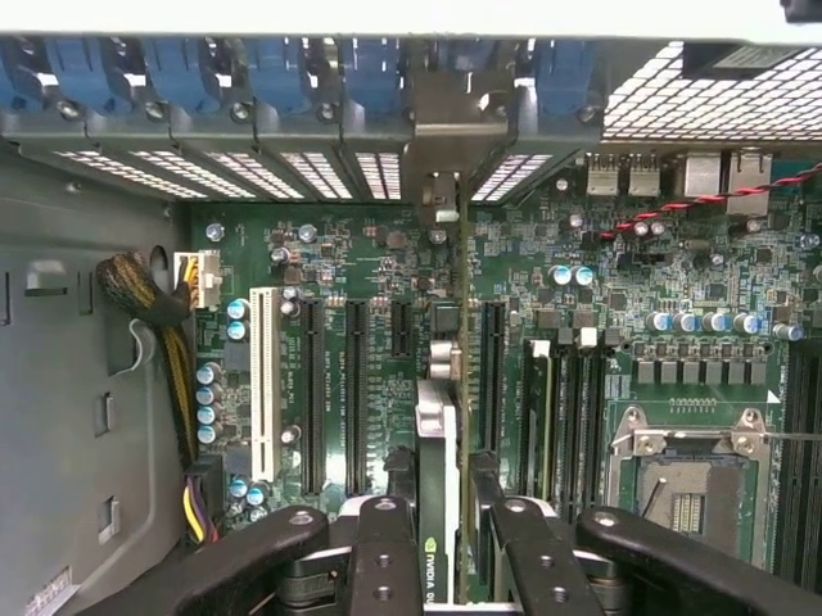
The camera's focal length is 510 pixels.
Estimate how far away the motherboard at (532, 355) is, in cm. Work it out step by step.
Actual span ~ 27.6 cm
Endpoints: (197, 332), (787, 374)
Span in pixels = sqrt((787 - 197)**2 + (374 - 332)**2) = 591 px
Distance = focal length * actual span / span in pixels = 510 * 27.6 / 591 = 23.8 cm
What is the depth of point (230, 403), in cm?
23.4
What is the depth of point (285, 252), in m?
0.229
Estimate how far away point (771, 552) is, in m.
0.241
